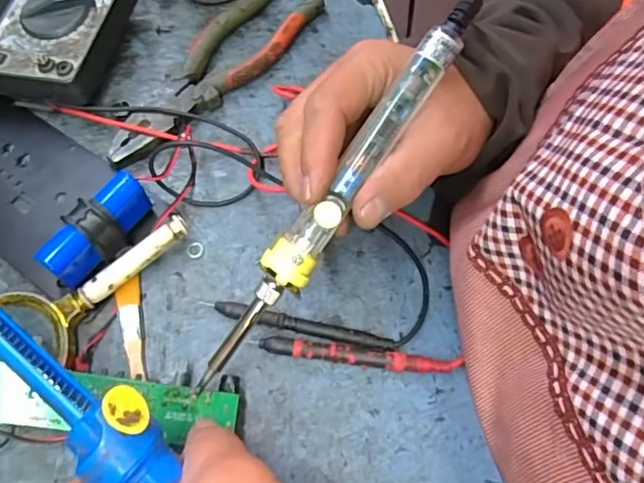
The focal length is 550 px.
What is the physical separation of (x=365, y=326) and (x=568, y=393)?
0.408ft

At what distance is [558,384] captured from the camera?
21.9 cm

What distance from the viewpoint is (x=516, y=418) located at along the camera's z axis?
0.789 feet

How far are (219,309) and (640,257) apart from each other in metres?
0.221

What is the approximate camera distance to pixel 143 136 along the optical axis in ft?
1.143

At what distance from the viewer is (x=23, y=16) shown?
34.5 centimetres

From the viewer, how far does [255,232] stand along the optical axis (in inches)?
13.40

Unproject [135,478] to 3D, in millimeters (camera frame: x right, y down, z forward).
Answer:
(-73, 91, 221)

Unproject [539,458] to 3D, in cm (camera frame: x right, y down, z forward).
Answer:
(8.3, 8.2, 22.9)

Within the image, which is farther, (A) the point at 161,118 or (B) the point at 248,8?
(B) the point at 248,8

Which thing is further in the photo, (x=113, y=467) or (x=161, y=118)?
(x=161, y=118)

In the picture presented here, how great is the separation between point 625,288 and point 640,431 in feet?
0.187

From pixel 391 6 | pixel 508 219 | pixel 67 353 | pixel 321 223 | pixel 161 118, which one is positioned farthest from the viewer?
pixel 391 6

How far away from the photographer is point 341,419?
0.985ft

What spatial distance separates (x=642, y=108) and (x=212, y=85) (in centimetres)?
27.0

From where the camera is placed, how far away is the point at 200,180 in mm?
353

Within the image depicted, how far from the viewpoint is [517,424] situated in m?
0.240

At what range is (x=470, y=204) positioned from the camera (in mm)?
296

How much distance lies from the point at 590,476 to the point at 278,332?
0.531 ft

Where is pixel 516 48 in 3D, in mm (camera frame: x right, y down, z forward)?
(106, -106, 297)

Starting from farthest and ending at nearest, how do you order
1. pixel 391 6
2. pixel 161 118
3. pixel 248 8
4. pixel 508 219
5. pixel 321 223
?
pixel 391 6 → pixel 248 8 → pixel 161 118 → pixel 321 223 → pixel 508 219

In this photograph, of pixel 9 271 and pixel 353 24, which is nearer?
pixel 9 271

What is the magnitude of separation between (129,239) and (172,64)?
0.470 ft
